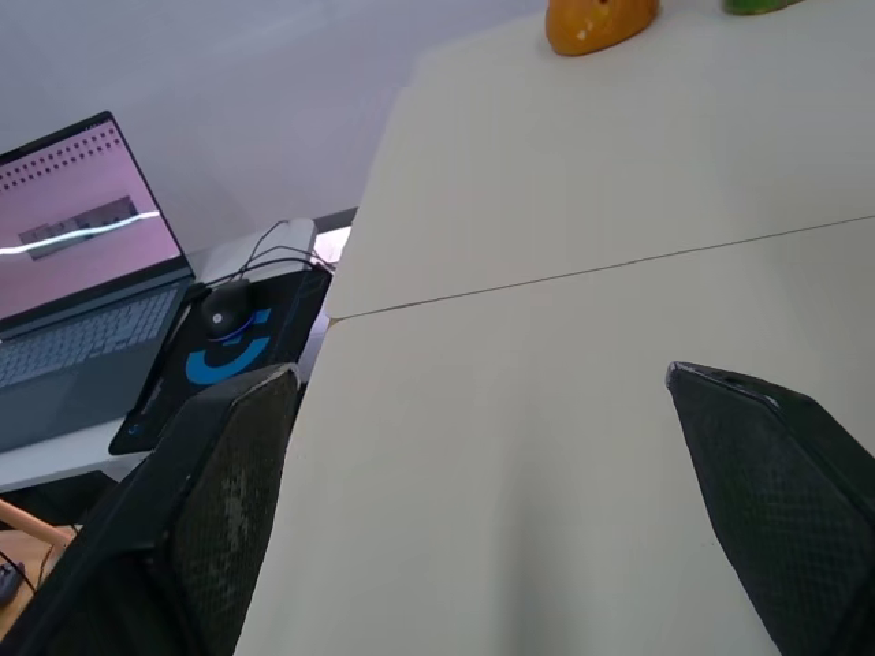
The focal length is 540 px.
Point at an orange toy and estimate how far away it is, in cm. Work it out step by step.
Pixel: (602, 21)
Endpoints: (544, 28), (645, 28)
Apparent span = 645 − 544 = 101 px
Real span ≈ 7.8 cm
Distance = focal length × real span ÷ apparent span = 540 × 7.8 ÷ 101 = 41.7 cm
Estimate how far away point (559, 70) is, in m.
0.424
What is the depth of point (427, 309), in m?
0.279
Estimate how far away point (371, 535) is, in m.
0.197
